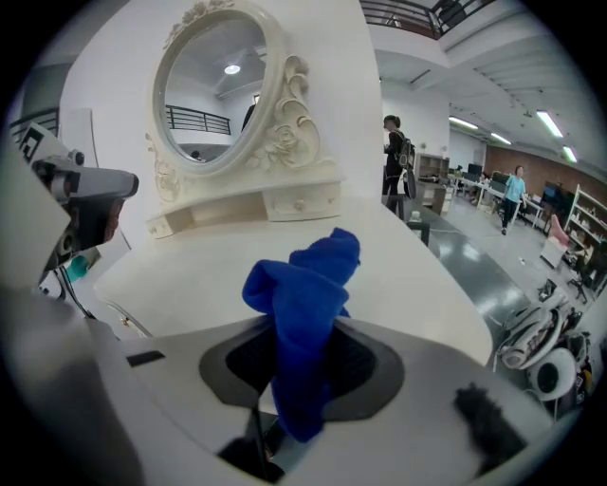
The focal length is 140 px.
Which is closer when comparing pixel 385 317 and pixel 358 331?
pixel 358 331

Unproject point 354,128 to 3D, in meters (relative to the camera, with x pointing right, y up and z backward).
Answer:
(0.130, 0.312, -0.311)

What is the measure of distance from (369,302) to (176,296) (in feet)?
0.848

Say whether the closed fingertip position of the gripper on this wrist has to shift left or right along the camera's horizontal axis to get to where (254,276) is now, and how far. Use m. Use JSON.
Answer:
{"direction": "left", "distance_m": 0.029}

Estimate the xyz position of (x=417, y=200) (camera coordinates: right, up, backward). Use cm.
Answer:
(245.6, 96.8, -259.8)

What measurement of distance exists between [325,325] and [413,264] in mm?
158

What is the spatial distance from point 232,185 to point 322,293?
454 mm

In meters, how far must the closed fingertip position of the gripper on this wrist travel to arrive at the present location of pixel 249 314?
0.063

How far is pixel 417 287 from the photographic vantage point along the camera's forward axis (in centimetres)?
13.3

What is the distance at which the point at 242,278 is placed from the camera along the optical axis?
18.4 cm

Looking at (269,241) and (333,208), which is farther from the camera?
(333,208)

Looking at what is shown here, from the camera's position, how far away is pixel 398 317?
111 millimetres

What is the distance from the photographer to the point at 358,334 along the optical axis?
66 mm

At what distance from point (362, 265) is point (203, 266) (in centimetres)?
25.8

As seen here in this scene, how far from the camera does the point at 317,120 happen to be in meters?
0.305

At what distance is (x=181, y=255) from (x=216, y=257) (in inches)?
4.72

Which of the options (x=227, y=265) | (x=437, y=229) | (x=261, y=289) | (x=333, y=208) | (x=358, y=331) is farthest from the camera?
(x=437, y=229)

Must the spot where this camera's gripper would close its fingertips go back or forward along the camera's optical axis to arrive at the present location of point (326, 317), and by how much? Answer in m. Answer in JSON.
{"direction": "back", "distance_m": 0.032}

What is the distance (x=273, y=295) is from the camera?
0.087 m

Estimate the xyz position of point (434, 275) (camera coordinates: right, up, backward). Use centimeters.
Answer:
(15.9, -3.8, -13.9)

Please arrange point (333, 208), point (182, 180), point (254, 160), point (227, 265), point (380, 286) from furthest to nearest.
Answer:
point (182, 180) → point (254, 160) → point (333, 208) → point (227, 265) → point (380, 286)

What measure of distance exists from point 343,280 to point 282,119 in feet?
1.325

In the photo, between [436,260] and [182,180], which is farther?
[182,180]

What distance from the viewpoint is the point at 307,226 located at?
0.290m

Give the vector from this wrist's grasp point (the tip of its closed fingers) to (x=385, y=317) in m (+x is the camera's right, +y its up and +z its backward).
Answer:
(0.081, -0.015, -0.008)

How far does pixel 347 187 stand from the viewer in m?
0.407

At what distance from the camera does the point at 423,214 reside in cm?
205.9
